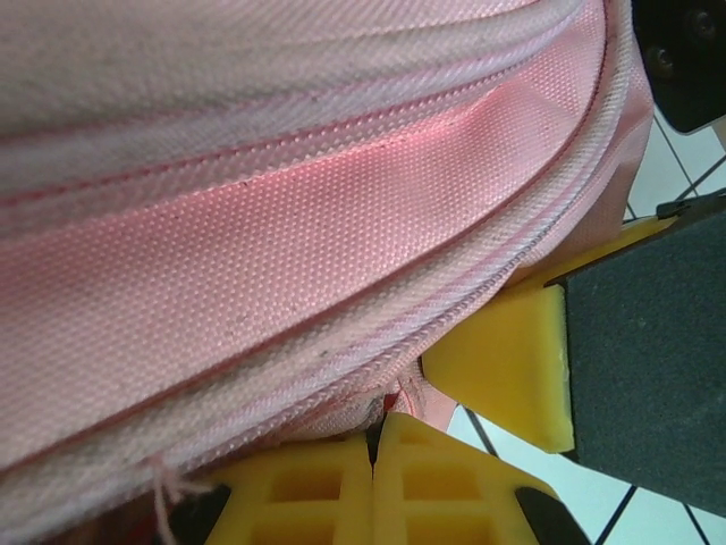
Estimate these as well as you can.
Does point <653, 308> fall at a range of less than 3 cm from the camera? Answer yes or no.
no
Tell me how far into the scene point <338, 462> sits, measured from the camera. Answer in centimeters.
7.1 cm
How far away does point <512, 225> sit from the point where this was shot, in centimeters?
7.4 cm
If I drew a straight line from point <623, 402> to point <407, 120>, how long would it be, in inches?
2.5 in
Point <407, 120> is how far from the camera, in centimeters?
7.0 cm
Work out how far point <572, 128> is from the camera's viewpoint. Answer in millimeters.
83 mm
